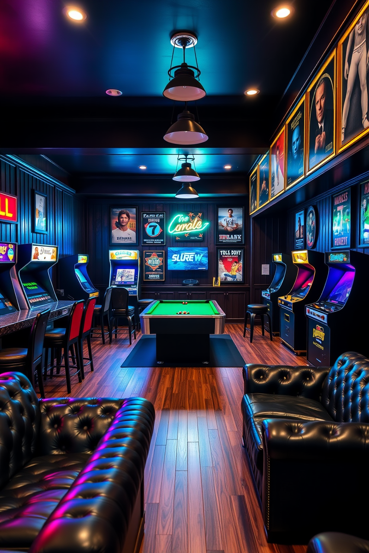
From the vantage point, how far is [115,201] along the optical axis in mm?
8602

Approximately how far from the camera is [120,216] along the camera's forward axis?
8.61 metres

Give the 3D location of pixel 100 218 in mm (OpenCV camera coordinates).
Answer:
(-2126, -1466, 8656)

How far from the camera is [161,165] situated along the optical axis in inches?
280

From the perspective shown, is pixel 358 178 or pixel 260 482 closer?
pixel 260 482

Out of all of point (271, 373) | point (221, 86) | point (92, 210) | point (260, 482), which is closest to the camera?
point (260, 482)

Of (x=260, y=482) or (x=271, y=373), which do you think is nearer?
(x=260, y=482)

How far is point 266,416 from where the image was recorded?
90.6 inches

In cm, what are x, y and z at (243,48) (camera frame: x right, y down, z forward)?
(58, -222, 332)

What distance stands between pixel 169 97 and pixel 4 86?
2.31m

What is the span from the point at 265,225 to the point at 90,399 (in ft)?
22.2

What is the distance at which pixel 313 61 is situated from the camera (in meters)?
3.38

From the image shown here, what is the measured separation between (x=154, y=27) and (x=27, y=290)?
3.78m

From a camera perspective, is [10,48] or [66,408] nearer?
[66,408]

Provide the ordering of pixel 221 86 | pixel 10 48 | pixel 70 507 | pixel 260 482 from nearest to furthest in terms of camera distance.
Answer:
1. pixel 70 507
2. pixel 260 482
3. pixel 10 48
4. pixel 221 86

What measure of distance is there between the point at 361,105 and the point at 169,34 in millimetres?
1832

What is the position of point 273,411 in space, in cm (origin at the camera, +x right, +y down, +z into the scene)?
(61, 93, 234)

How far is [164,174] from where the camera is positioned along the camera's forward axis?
7.97 metres

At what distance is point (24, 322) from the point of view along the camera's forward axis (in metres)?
3.63

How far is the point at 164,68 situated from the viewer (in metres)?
3.66

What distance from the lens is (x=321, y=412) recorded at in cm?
239

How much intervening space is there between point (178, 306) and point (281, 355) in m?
1.88

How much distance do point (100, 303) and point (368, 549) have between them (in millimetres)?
8095
